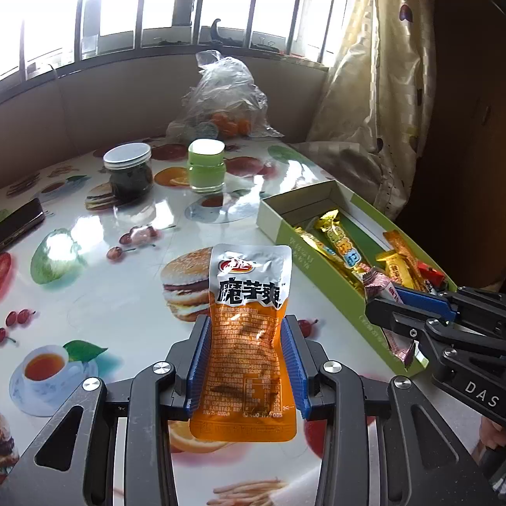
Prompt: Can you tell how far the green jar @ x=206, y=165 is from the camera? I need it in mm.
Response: 294

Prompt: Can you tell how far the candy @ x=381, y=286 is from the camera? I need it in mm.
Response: 135

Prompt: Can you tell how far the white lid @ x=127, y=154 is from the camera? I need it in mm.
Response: 275

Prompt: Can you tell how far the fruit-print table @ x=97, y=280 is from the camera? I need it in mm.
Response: 210

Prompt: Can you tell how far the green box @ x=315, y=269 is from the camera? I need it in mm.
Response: 228

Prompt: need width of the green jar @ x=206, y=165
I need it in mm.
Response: 51

